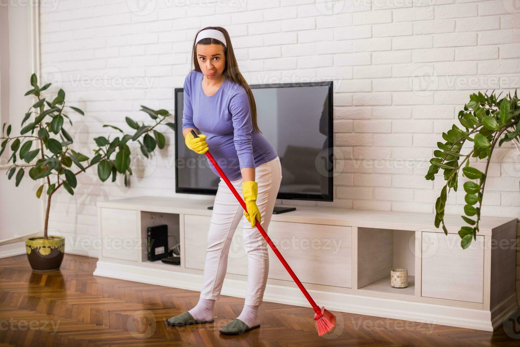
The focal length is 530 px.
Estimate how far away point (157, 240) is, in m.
3.438
